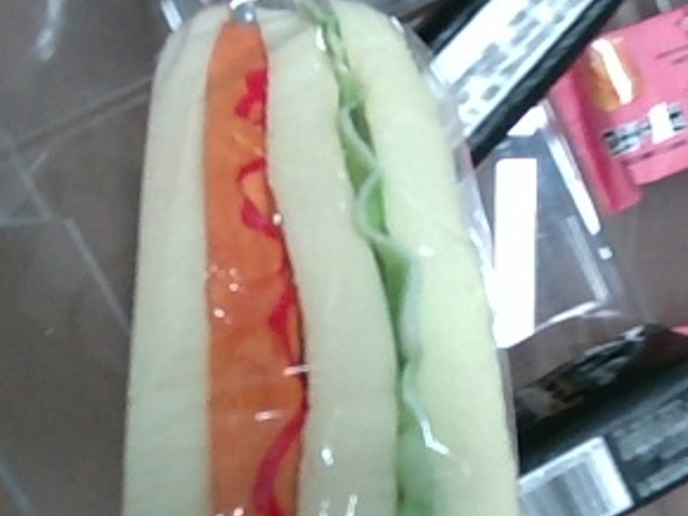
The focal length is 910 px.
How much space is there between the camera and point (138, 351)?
112mm

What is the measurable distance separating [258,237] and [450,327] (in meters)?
0.03

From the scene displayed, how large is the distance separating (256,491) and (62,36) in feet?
0.86

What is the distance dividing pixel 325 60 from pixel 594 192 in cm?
18.8

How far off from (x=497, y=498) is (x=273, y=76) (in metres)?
0.06

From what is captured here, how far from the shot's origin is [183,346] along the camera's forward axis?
110 mm

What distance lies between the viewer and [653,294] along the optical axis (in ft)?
1.14

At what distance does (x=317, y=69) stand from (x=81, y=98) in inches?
8.70

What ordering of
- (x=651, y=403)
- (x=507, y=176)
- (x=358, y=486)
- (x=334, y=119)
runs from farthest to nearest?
(x=507, y=176)
(x=651, y=403)
(x=334, y=119)
(x=358, y=486)

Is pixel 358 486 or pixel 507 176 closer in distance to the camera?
pixel 358 486

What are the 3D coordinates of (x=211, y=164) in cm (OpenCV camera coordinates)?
(-1.7, -1.2, 12.1)

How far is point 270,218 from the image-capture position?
117 millimetres

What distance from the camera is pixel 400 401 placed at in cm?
10.8

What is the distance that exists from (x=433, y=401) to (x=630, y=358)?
0.419 ft

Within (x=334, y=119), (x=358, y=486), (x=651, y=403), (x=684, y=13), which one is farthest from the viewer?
(x=684, y=13)

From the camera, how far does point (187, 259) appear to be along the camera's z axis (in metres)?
0.12

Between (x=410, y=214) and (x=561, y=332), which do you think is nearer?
(x=410, y=214)

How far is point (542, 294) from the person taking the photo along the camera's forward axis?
0.34m

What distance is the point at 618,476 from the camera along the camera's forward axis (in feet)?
0.67

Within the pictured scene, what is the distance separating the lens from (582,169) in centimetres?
29.7

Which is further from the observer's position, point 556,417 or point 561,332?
point 561,332

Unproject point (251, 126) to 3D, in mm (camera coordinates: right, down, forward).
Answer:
(-12, -17, 124)

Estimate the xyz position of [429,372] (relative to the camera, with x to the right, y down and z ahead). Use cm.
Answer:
(1.0, 1.4, 11.0)
